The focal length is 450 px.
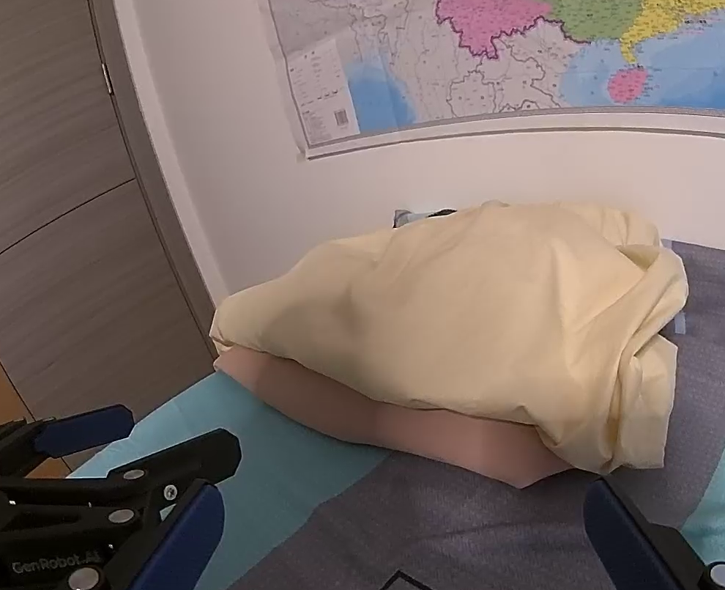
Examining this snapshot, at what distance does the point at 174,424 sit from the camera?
0.383 m

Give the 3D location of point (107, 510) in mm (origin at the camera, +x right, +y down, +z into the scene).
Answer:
(-76, 58, 106)

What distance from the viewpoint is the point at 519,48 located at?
0.364m

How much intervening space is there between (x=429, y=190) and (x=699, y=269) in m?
0.334

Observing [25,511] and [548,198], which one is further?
[548,198]

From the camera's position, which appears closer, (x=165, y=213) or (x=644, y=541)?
(x=644, y=541)

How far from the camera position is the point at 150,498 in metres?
0.117

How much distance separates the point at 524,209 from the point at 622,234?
11.7cm

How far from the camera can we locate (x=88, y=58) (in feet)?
3.659

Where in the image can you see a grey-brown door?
(19, 178)

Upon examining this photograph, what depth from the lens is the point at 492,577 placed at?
0.557 ft

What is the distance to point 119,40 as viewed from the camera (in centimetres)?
115.1

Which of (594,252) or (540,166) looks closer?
(594,252)

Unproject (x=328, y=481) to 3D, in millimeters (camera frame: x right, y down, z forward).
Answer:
(-22, 113, 261)

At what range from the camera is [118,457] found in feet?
1.067

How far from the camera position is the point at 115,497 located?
116 mm

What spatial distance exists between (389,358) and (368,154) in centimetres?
44.5

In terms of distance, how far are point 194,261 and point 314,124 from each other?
92.6cm
